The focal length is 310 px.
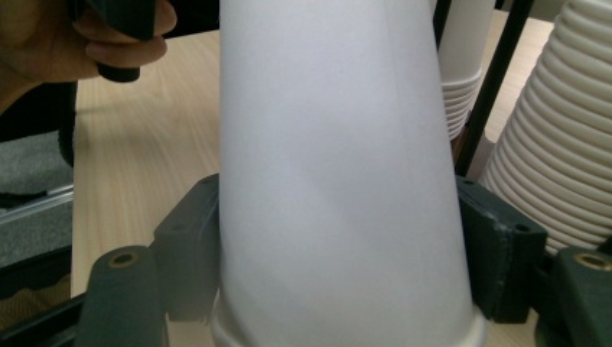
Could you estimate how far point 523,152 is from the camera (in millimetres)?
132

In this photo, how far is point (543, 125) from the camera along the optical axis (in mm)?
121

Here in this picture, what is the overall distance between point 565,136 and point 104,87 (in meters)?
0.363

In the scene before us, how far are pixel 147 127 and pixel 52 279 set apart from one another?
19.0cm

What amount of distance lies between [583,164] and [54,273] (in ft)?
1.362

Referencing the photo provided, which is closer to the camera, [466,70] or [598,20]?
[598,20]

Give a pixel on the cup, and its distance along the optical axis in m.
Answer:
(339, 159), 0.054 m

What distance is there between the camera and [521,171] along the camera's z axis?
13.4 centimetres

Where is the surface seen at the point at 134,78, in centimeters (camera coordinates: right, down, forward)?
(-10.6, -5.9, 19.5)

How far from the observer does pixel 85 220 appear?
181 mm

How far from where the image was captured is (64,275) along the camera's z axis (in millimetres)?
304

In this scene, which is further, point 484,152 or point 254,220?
point 484,152

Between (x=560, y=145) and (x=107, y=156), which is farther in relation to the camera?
(x=107, y=156)

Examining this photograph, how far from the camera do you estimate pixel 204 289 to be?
6.3 cm

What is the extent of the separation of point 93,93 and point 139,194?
0.570 feet

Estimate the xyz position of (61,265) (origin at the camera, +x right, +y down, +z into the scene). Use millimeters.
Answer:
(-251, 95, 320)

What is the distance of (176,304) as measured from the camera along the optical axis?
0.062 meters

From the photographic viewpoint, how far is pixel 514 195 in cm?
14.0
